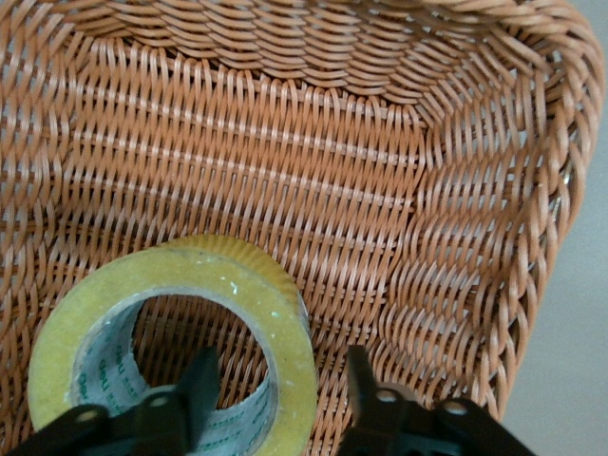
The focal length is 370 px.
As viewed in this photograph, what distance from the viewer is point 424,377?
0.161 meters

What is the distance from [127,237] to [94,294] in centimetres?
5.2

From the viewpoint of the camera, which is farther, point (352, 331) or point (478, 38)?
point (352, 331)

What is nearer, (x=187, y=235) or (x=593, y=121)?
(x=593, y=121)

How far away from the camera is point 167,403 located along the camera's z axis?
0.113m

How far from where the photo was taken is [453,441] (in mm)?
97

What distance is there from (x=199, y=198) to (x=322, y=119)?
0.073 m

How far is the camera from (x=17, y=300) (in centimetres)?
17.8

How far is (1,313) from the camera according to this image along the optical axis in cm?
17.3

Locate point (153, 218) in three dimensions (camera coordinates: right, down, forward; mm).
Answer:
(-77, -5, 184)

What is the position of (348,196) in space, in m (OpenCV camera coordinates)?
(0.021, -0.017, 0.187)

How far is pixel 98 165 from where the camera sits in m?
0.179

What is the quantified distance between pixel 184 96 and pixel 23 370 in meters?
0.163

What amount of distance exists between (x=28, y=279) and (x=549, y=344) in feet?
0.899

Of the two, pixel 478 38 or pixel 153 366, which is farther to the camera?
pixel 153 366

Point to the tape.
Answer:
(276, 284)

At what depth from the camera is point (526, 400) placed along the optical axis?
0.664 ft

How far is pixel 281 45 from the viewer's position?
0.162 m
